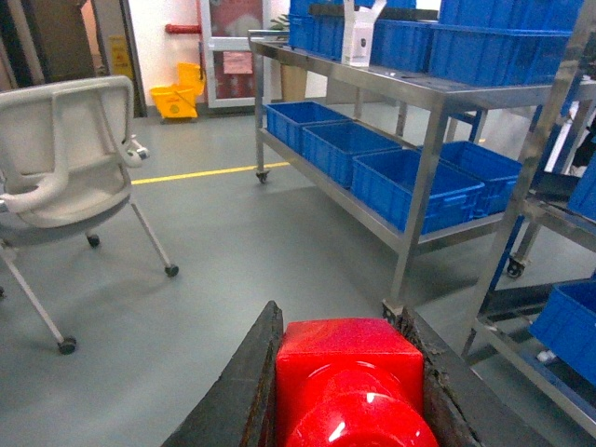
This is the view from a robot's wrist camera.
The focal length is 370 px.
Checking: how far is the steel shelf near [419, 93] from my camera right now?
~1089 millimetres.
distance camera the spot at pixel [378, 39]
~1542 millimetres.
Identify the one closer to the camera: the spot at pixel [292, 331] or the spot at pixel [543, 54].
The spot at pixel [292, 331].
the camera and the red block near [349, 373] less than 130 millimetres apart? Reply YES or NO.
YES.
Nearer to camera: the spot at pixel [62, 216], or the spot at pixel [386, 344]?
The spot at pixel [386, 344].
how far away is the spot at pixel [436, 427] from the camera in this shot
~66 millimetres.
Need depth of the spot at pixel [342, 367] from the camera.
~77 millimetres.
